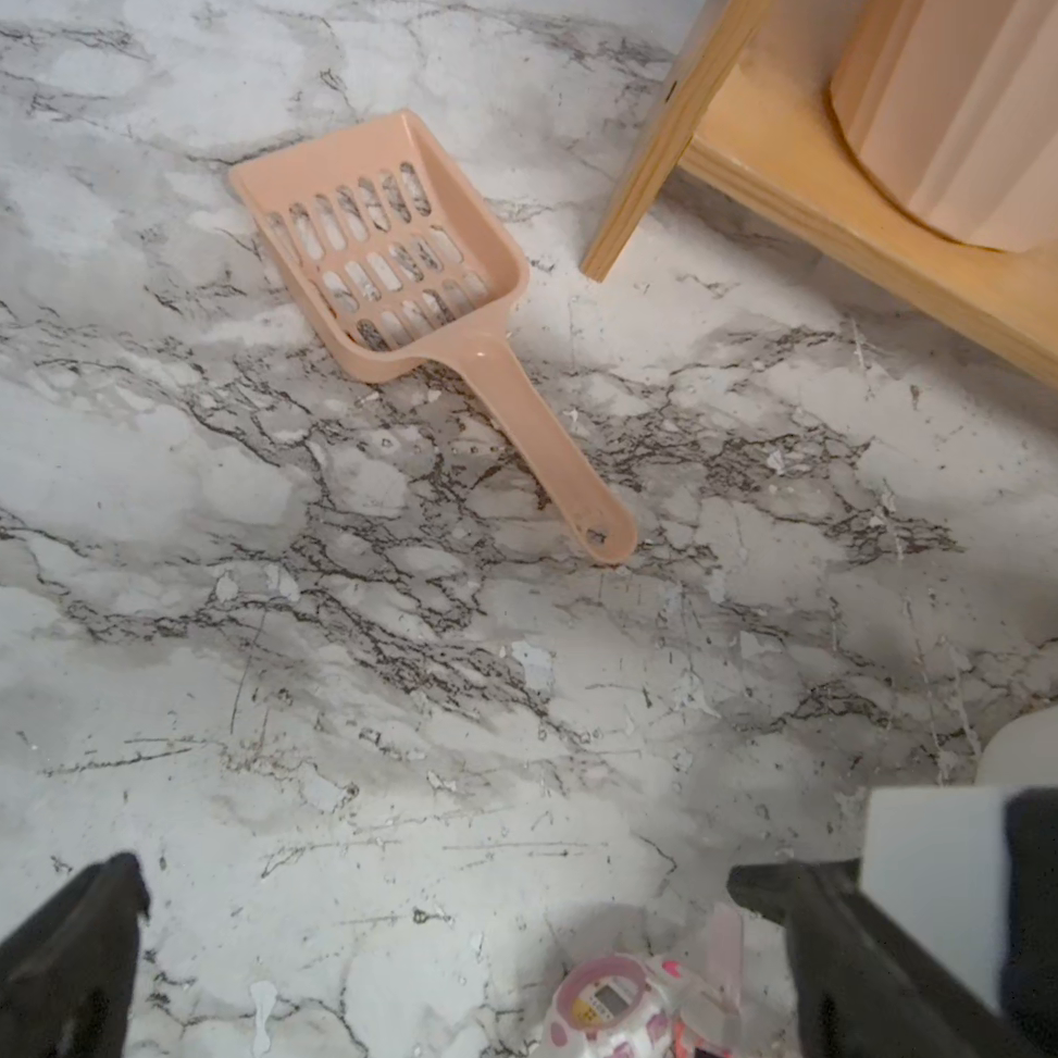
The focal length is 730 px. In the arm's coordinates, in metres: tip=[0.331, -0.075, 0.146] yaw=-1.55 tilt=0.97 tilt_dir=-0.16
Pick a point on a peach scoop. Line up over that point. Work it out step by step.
Peach scoop: at (384, 261)
Where the gripper would land: (337, 896)
Gap right in the image: about 0.002 m
Gap up in the image: about 0.214 m
Image right, in the arm's axes = (cos(yaw), sin(yaw)) = (cos(-1.55), sin(-1.55)) = (0.021, -1.000)
Image up, in the arm's axes = (-sin(yaw), cos(yaw)) = (1.000, 0.021)
Move = gap right * image right + gap up * image up = 0.002 * (0.021, -1.000) + 0.214 * (1.000, 0.021) = (0.214, 0.002) m
Target = tip + move = (0.331, -0.075) + (0.214, 0.002) = (0.545, -0.073) m
Length of the move = sqrt(0.214^2 + 0.002^2) = 0.214 m
Already lined up (within 0.02 m)? 0.214 >= 0.02, so no
